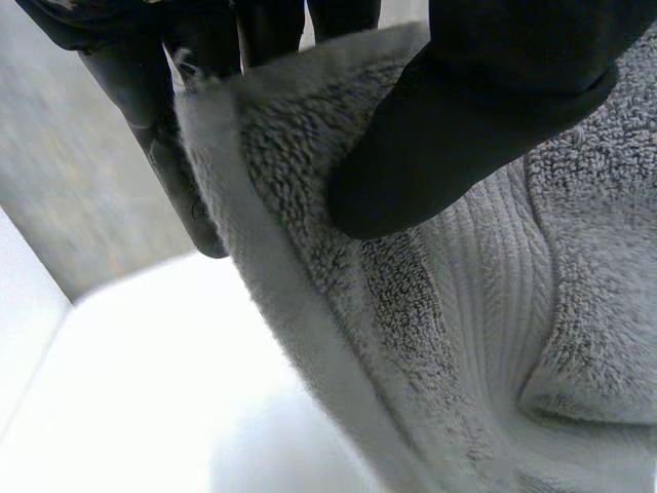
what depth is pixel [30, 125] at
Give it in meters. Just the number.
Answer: 0.542
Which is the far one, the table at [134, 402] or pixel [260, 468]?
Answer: table at [134, 402]
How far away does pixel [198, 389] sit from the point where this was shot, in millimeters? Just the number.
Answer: 417
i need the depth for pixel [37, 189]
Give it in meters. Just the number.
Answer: 0.576
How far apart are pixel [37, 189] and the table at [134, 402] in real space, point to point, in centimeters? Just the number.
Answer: 36.2
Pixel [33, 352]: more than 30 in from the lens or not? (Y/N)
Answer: N
